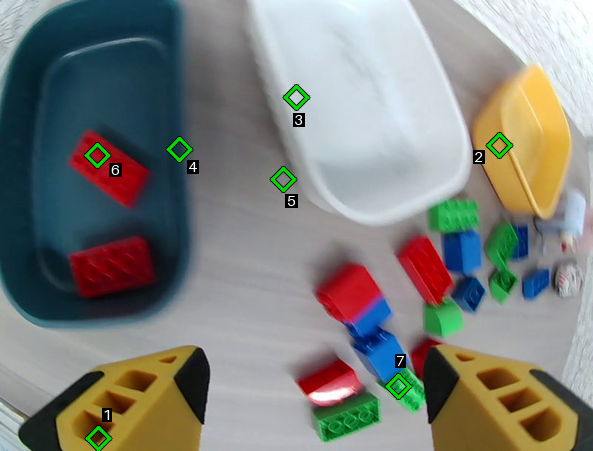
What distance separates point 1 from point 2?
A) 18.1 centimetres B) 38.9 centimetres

B

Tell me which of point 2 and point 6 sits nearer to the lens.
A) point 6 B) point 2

A

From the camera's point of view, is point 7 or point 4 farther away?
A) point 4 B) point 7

B

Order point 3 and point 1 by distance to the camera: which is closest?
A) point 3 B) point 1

B

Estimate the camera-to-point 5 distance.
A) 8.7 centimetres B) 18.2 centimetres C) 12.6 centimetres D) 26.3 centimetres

D

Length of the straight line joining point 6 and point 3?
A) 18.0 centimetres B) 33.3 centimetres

A

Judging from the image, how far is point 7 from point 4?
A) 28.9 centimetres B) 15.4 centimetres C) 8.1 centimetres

A

